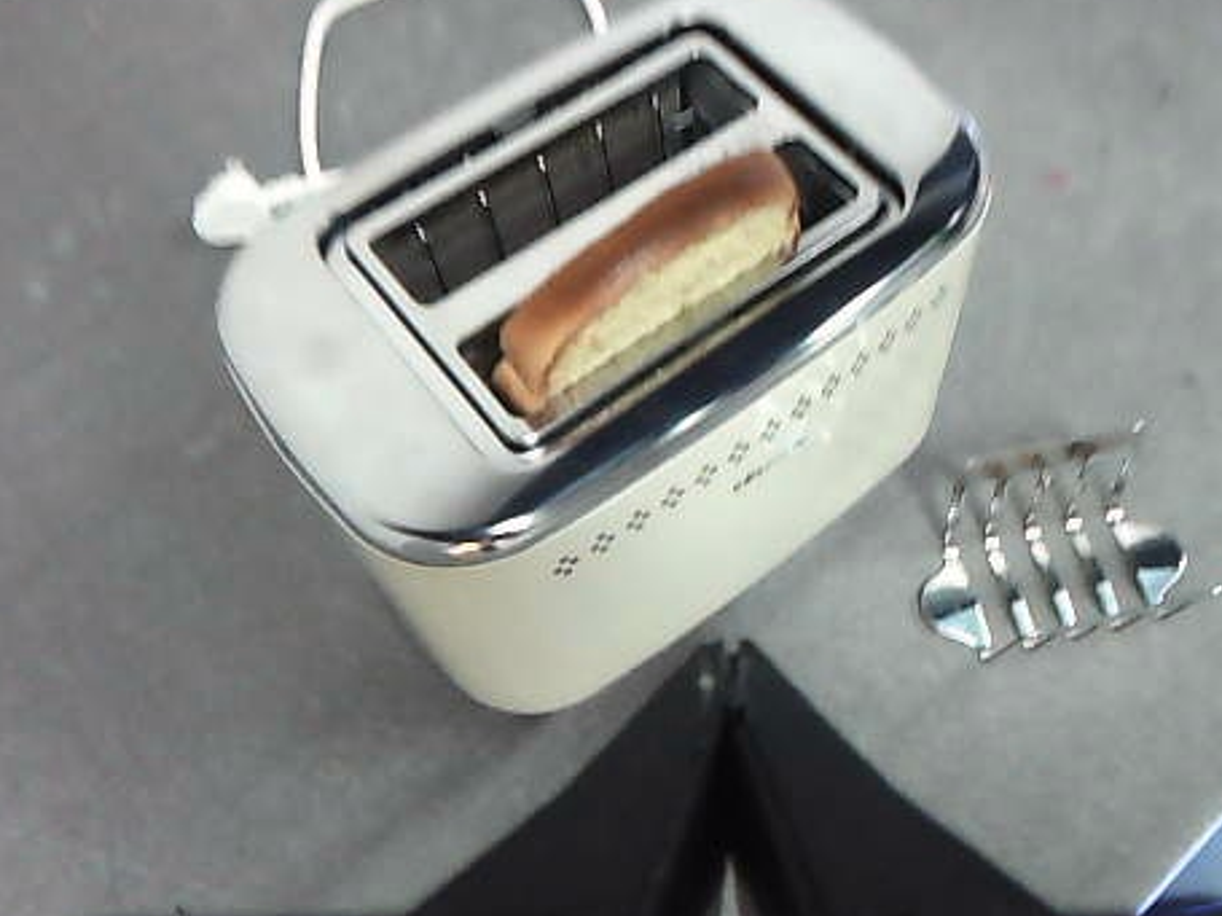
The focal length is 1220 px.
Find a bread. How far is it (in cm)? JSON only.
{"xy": [721, 229], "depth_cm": 36.6}
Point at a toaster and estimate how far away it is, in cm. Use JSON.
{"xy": [549, 552], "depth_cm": 36.1}
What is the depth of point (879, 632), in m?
0.519
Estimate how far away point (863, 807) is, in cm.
9.2
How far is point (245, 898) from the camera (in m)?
0.472
